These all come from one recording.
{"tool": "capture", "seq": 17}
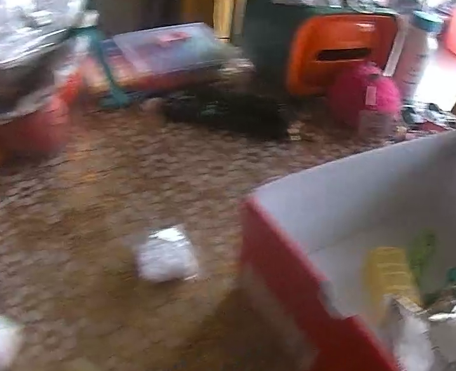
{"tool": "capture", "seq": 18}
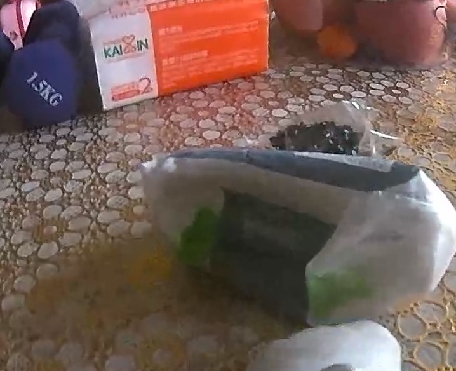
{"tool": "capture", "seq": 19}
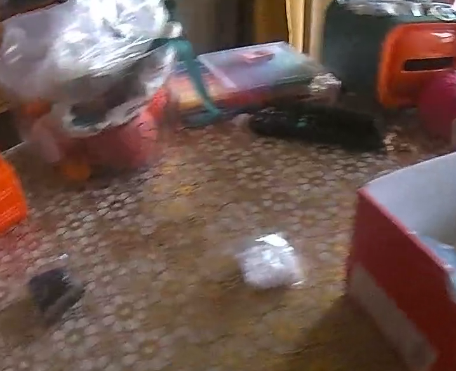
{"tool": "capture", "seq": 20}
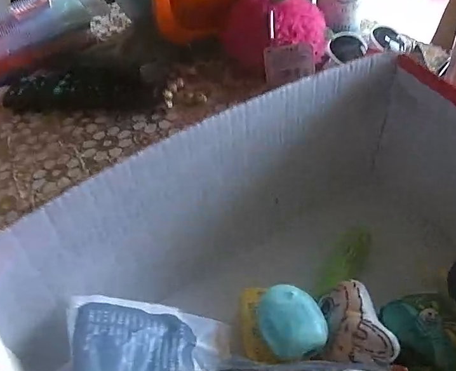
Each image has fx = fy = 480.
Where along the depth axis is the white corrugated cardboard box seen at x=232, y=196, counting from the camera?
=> 27.0cm
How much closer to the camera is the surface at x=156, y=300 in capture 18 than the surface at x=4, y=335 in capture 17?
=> 12.3cm
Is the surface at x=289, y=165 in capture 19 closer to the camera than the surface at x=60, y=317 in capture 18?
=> No
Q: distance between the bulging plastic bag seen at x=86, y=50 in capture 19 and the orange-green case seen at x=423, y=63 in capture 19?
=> 42.2cm
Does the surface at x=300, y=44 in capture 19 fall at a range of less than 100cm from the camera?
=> No
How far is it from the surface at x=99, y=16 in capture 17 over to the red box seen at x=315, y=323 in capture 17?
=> 174.5cm
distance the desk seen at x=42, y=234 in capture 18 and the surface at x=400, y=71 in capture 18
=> 30.6cm
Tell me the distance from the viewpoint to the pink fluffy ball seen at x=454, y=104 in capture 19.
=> 54.0cm
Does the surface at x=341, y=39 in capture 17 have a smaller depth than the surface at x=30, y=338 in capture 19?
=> No
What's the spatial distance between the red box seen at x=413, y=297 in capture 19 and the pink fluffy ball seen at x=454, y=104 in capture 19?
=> 34.9cm
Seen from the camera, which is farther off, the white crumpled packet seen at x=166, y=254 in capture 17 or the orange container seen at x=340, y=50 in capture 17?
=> The orange container
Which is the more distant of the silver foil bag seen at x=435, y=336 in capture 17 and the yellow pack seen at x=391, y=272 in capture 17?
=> The yellow pack
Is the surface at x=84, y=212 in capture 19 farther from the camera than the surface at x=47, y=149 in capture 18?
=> Yes
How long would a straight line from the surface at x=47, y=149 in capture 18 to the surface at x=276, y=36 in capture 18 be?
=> 24.4cm
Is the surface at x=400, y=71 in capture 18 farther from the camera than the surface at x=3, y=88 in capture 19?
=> No
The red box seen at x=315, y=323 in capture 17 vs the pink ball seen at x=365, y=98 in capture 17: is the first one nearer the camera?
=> Yes
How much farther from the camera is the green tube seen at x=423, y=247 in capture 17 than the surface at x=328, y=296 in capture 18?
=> 29.0cm
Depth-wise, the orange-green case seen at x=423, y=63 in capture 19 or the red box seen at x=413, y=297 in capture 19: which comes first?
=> The red box
